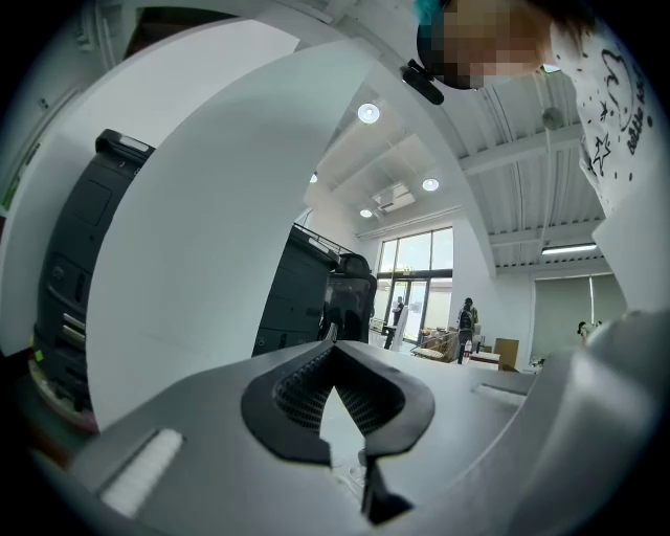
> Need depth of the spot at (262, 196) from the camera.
0.6 feet
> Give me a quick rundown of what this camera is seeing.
It's a fisheye view with black gripper fingers in front and a big curved pale panel on the left. Bulky dark equipment stands behind the panel, and a person in a patterned white top leans in at the upper right. Farther back there are tall windows, some clutter and ceiling lights.
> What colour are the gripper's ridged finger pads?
Black
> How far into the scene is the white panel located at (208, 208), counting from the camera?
0.5 feet
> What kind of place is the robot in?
It's indoors in a bright, high-ceilinged room that looks like a workshop or lab.
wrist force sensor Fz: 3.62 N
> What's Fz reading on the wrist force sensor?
3.62 N
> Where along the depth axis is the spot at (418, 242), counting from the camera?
20.0 feet
